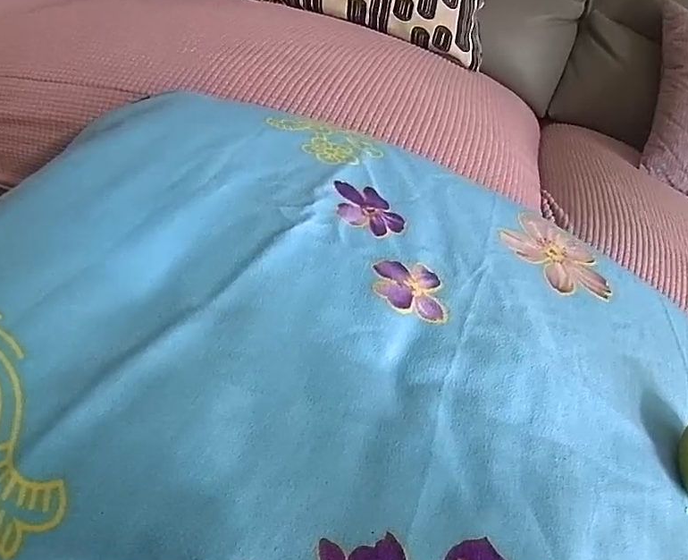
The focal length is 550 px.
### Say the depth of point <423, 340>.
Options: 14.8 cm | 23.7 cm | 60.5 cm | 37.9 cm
23.7 cm

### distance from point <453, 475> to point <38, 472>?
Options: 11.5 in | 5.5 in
5.5 in

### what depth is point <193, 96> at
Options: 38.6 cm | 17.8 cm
38.6 cm

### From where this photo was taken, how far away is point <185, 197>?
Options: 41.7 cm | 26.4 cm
26.4 cm

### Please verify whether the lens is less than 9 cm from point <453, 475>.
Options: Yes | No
No

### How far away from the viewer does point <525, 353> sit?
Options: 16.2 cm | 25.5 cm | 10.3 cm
25.5 cm

